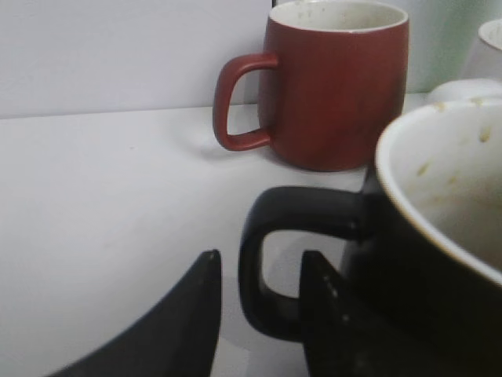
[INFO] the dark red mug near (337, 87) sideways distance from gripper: Right: 0.04 m
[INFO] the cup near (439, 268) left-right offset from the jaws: Right: 0.03 m
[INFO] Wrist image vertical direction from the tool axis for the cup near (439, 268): Up
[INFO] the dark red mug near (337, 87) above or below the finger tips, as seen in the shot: Above
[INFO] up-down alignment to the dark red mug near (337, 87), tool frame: Up: 0.05 m
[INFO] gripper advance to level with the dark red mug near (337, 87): 0.11 m
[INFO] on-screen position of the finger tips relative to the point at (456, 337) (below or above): Above
